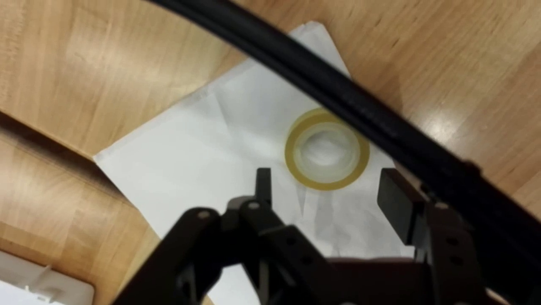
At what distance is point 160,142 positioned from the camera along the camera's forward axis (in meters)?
0.197

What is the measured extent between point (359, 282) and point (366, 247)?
0.134 metres

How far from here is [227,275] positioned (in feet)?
0.767

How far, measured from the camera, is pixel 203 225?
10.7 centimetres

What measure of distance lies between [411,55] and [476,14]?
33 mm

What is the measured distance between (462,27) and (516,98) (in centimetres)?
4.8

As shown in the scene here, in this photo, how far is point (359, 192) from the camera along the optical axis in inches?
7.60

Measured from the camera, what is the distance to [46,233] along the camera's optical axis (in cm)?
23.9

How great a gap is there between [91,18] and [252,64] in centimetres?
9.4

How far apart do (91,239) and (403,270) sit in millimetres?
230

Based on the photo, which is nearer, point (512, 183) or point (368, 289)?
point (368, 289)

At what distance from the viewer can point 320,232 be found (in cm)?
20.8

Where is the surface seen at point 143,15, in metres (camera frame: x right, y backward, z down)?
(-0.070, -0.170, -0.075)

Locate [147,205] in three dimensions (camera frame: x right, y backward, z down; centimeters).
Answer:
(-8.6, -21.6, 3.6)

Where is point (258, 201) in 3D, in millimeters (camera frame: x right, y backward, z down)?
(-5, -125, 19)

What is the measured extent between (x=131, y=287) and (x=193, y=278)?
0.059ft

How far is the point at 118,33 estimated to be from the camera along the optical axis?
17.5cm

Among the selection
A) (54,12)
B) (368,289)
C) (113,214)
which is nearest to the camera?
(368,289)

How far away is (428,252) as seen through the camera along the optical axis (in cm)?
9.2

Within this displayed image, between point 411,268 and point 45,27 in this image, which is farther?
point 45,27

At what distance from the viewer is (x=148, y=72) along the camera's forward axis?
18.1 centimetres

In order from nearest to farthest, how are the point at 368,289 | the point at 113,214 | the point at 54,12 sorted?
the point at 368,289, the point at 54,12, the point at 113,214
